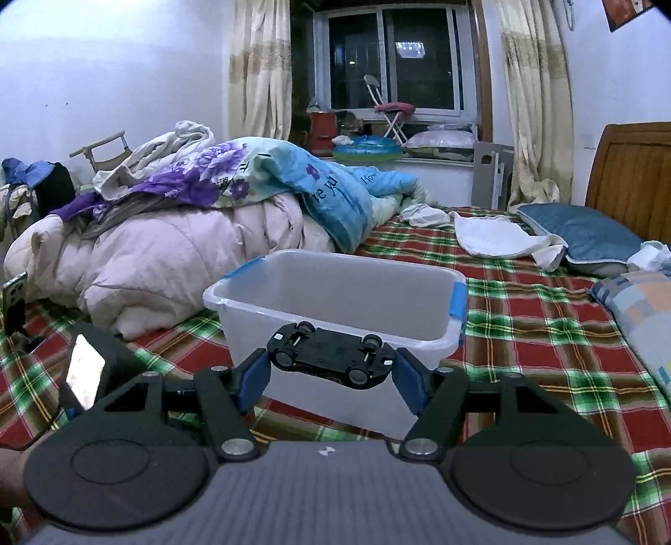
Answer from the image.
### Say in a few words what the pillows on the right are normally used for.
Resting your head

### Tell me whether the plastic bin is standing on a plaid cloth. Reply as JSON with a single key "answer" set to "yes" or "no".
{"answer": "yes"}

### What distance separates the white cloth at 495,239 from the camera (feet)? Answer in a sentence.
That's 3.0 feet.

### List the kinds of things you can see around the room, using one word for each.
bin, pillows, curtains, window, chair, headboard, quilt

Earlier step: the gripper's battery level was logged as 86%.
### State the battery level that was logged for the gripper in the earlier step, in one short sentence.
The gripper's battery level was logged as 86%.

### How far is the white cloth at 495,239 away from the container at 336,294 (feet)? Answer in a sentence.
I get 2.3 feet.

### Depth estimate for the container at 336,294, please. Give it in feet. Tell me briefly.
About 1.5 feet from the camera.

### Which is the far one, the lit panel at 86,369 or the black toy car at 331,356? Tell me briefly.
Farther: the lit panel

